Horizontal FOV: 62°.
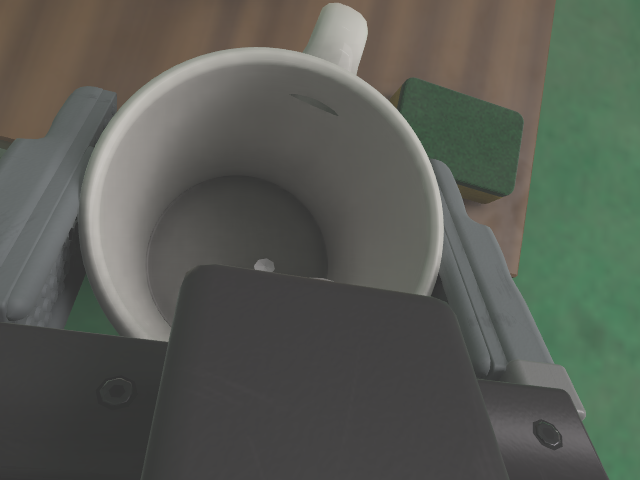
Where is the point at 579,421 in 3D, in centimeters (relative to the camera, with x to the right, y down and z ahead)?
(4.0, 2.8, 8.2)

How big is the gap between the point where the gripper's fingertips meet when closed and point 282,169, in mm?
34

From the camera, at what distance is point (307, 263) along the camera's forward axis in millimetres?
206

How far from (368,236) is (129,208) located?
0.229 feet

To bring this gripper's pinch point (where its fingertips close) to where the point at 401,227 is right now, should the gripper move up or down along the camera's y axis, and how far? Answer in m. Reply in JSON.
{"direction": "down", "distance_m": 0.019}

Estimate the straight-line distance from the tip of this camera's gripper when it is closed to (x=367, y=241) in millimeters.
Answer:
38

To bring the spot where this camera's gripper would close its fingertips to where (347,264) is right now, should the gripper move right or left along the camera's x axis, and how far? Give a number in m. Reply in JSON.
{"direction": "right", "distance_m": 0.025}

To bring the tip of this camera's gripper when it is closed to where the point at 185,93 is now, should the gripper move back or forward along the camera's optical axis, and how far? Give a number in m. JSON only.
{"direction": "back", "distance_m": 0.034}

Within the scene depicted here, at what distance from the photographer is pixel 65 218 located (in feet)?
0.330

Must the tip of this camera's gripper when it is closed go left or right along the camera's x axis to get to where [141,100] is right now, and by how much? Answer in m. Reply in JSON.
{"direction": "left", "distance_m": 0.022}

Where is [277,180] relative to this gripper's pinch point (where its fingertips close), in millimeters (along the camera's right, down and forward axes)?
(-1, -1, 46)

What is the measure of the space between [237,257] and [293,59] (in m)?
0.095

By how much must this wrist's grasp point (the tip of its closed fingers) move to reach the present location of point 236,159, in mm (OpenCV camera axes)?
(-14, -7, 30)

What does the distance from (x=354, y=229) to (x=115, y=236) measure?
0.077 meters

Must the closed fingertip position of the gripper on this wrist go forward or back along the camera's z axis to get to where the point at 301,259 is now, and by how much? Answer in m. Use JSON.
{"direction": "forward", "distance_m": 0.049}

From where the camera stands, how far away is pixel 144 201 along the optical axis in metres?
0.159

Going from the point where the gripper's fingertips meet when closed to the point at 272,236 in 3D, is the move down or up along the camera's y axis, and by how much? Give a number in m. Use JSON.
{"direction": "down", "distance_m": 0.020}

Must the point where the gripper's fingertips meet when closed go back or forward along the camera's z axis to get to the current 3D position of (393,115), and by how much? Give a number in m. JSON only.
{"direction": "back", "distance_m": 0.031}

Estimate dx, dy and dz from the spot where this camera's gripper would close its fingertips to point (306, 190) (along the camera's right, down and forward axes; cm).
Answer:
(1.1, 0.3, 3.9)

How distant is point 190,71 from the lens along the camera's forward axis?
11.5 centimetres
